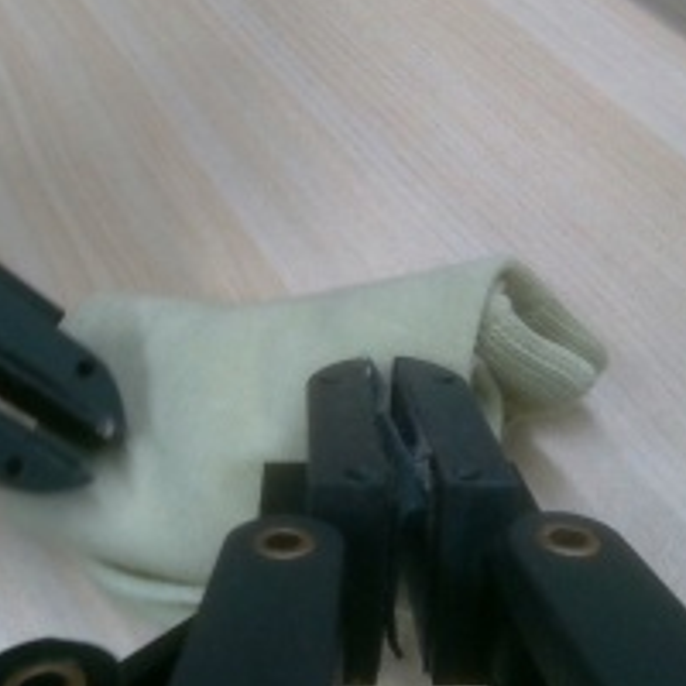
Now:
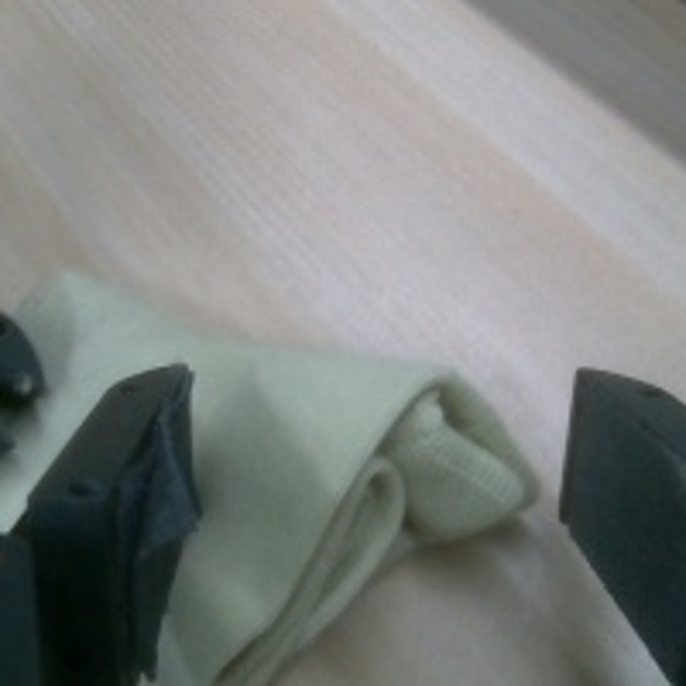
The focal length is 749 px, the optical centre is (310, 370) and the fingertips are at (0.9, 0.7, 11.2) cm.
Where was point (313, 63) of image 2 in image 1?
[461, 45]
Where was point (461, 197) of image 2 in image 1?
[614, 177]
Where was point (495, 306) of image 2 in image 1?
[653, 287]
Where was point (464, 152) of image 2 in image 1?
[617, 134]
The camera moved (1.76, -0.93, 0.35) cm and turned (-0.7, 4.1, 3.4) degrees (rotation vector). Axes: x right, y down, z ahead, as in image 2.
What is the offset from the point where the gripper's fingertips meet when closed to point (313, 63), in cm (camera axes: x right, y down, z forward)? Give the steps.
Same point in image 1: (461, 45)
Lens distortion: small
With the camera's turn undone = (461, 45) rotated by (0.7, -4.1, -3.4) degrees = (387, 31)
Parallax in x = 387 − 313 = 74 px
Pixels from centre = 387 − 310 = 77 px
Depth = (focal length × move right − pixels from centre × move ahead) / parallax = (749 × 1.76 − 77 × 0.35) / 74 = (1318.24 − 26.95) / 74 = 1291.29 / 74 = 17.4 cm
Right of the camera = (x − centre x) × depth / focal length = (313 − 310) × 17.4 / 749 = 0.1 cm
Down from the camera = (y − centre y) × depth / focal length = (63 − 370) × 17.4 / 749 = -7.1 cm
From the fingertips = (right, down, depth) − fingertips = (0.1, -7.1, 17.4) − (0.9, 0.7, 11.2) = (-0.8, -7.8, 6.2) cm
Between the fingers? no
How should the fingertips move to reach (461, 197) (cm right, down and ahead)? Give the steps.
Same point in image 1: (614, 177)
Lens distortion: small
With the camera's turn undone = (614, 177) rotated by (0.7, -4.1, -3.4) degrees = (542, 156)
Parallax in x = 542 − 461 = 81 px
Pixels from centre = 542 − 310 = 232 px
Depth = (focal length × move right − pixels from centre × move ahead) / parallax = (749 × 1.76 − 232 × 0.35) / 81 = (1318.24 − 81.2) / 81 = 1237.04 / 81 = 15.3 cm
Right of the camera = (x − centre x) × depth / focal length = (461 − 310) × 15.3 / 749 = 3.1 cm
Down from the camera = (y − centre y) × depth / focal length = (197 − 370) × 15.3 / 749 = -3.5 cm
From the fingertips = (right, down, depth) − fingertips = (3.1, -3.5, 15.3) − (0.9, 0.7, 11.2) = (2.2, -4.2, 4.1) cm
Between the fingers? no
